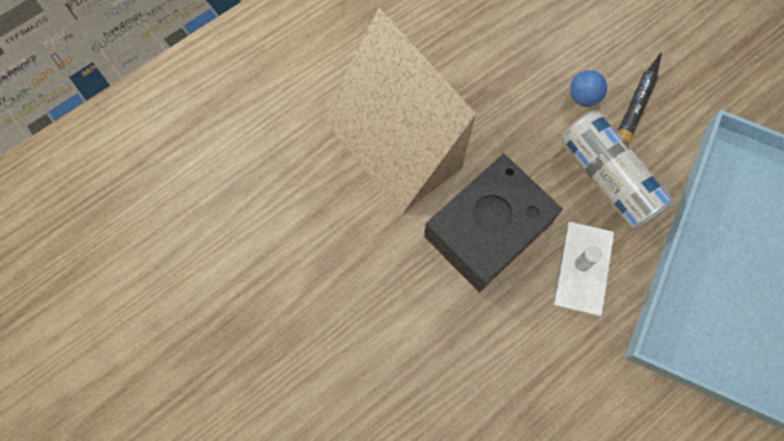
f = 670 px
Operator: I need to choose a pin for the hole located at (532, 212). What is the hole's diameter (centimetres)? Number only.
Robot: 1.4
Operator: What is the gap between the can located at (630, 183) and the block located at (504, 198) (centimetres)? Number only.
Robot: 6.0
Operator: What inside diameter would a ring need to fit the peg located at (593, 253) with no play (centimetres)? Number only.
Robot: 1.8
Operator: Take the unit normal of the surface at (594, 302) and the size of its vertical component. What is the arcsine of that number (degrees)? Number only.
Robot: 90
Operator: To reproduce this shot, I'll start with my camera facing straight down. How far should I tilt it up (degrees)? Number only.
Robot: 18
